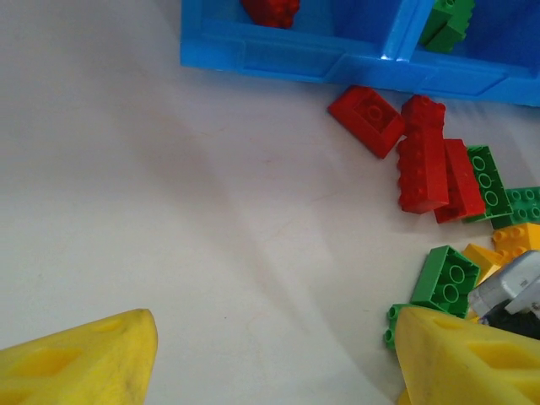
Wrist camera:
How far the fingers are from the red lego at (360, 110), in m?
about 0.218 m

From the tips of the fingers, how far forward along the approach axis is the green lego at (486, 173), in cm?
about 20.1 cm

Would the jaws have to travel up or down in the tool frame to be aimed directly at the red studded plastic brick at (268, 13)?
up

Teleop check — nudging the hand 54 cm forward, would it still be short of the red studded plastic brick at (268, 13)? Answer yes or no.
no

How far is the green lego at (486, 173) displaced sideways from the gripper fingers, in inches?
7.3 in to the right

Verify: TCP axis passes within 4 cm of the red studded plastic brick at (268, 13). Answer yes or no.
no

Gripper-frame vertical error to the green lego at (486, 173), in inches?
1.2 in down

